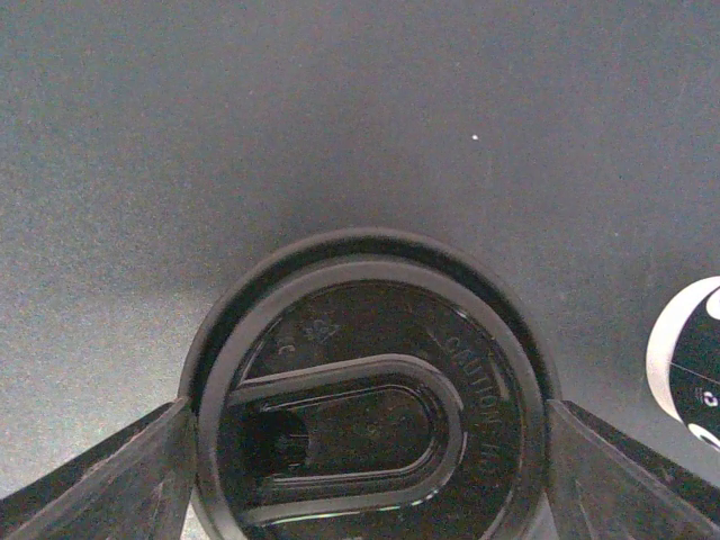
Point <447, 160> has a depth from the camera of 142 millimeters.
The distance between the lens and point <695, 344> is 146 millimeters.
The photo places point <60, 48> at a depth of 118 millimeters.
